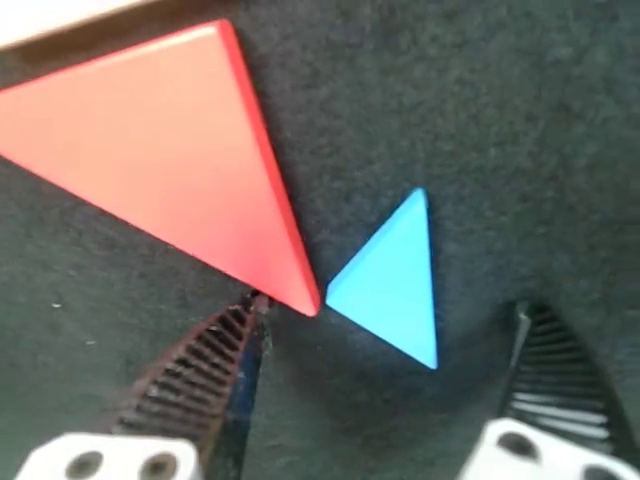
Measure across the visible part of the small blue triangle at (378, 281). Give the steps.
Real size ≈ 2.8 cm
Opposite edges: (328, 285), (432, 278)
Size in the image = √((432 − 328)² + (285 − 278)²) = 104 px
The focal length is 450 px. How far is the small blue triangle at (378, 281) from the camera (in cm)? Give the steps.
Depth = focal length × real size / size in the image = 450 × 2.8 / 104 = 12.1 cm
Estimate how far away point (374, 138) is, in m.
0.106
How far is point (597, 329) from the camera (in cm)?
12.3
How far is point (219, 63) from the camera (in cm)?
9.6
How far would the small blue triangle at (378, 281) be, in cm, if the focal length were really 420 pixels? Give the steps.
Depth = focal length × real size / size in the image = 420 × 2.8 / 104 = 11.3 cm
